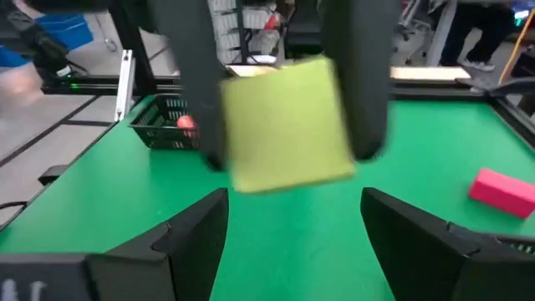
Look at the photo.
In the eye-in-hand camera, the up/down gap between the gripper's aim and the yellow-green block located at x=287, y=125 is 3.8 cm up.
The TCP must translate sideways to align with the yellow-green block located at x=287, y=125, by 0.6 cm to the left.
